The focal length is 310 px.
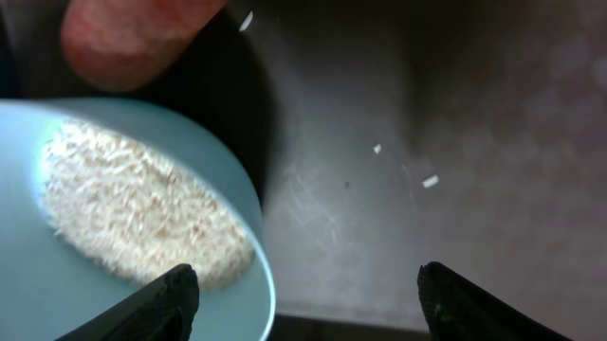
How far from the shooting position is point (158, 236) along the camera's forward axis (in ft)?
0.411

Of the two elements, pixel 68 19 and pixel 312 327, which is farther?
pixel 312 327

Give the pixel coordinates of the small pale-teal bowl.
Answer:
[248, 205]

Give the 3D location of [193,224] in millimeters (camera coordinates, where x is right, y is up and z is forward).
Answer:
(-44, -21, 122)

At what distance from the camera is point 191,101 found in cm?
11.4

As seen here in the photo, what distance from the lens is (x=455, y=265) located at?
0.499ft

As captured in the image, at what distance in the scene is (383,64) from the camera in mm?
107

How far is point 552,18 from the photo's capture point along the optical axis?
0.326 feet

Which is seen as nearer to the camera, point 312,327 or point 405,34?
point 405,34

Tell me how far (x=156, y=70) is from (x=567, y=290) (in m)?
0.216

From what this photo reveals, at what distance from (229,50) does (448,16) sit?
73 mm

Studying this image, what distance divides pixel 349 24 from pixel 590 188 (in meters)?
0.124

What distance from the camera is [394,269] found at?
0.154m

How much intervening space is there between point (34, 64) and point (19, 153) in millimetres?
33

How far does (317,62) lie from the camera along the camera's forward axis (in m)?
0.107

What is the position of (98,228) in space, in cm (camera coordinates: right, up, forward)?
(-8.7, -2.4, 12.8)

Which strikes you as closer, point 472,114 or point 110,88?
point 110,88

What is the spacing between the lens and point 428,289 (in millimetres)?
89
